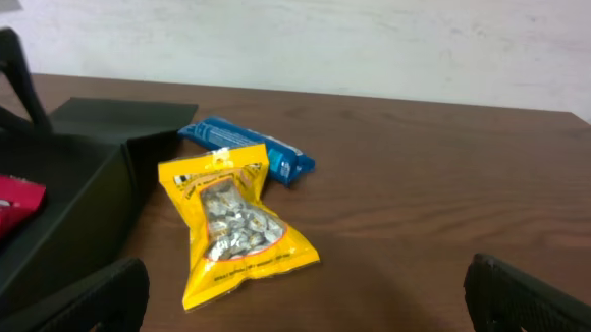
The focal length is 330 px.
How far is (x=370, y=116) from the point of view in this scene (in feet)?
1.80

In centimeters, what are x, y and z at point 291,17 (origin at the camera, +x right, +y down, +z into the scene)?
(-0.5, -24.5, 54.0)

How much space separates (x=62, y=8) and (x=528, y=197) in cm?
75.1

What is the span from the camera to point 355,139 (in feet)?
1.59

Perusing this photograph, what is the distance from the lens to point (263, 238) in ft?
0.92

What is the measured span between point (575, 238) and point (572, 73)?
1.272 feet

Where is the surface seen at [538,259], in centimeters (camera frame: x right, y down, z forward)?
(24.0, 9.2, 31.8)

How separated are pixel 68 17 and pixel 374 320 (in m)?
0.65

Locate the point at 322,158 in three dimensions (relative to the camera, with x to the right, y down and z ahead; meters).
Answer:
(0.036, -0.010, 0.437)

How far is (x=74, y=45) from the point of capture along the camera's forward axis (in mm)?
580

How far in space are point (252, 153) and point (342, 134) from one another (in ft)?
0.59

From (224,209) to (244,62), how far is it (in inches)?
14.48

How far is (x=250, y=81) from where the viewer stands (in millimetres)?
606

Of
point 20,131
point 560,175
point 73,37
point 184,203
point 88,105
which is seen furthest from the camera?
point 73,37

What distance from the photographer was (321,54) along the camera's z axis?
57.3 centimetres

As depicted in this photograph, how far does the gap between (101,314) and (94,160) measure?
29.5 centimetres

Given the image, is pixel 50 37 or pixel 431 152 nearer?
pixel 431 152

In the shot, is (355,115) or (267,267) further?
(355,115)

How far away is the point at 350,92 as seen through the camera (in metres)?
0.61

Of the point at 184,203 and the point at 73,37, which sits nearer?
the point at 184,203

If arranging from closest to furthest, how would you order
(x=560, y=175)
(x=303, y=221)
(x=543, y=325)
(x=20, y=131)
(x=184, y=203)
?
(x=543, y=325)
(x=20, y=131)
(x=184, y=203)
(x=303, y=221)
(x=560, y=175)

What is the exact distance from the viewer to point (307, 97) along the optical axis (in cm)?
59.4

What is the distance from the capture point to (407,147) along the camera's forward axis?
47.6 centimetres
